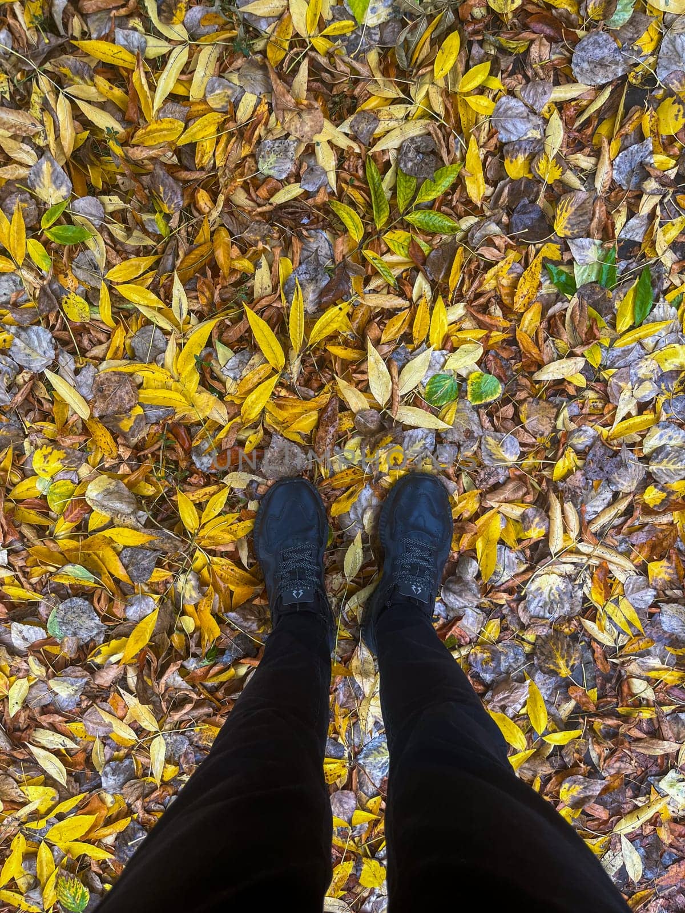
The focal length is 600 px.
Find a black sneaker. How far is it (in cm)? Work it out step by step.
Location: (411, 549)
Opposite edges: (374, 651), (431, 476)
Apparent span = √((431 - 374)² + (651 - 476)²) = 184 px
Real span ≈ 26.7 cm
Distance from the camera = focal length · real span / apparent span = 600 · 26.7 / 184 = 87.1 cm
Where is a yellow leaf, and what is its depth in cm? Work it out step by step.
Location: (297, 319)
Opposite edges: (296, 351), (297, 279)
Apparent span = √((297 - 296)² + (351 - 279)²) = 72 px
Real span ≈ 10.1 cm
Distance from the camera = focal length · real span / apparent span = 600 · 10.1 / 72 = 84.2 cm
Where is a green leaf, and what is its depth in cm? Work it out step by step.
Location: (377, 194)
Opposite edges: (369, 155), (382, 227)
Apparent span = √((382 - 369)² + (227 - 155)²) = 73 px
Real span ≈ 10.1 cm
Distance from the camera = focal length · real span / apparent span = 600 · 10.1 / 73 = 83.0 cm
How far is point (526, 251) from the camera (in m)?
0.839
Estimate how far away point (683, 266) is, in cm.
84.3
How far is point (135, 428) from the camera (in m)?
0.842
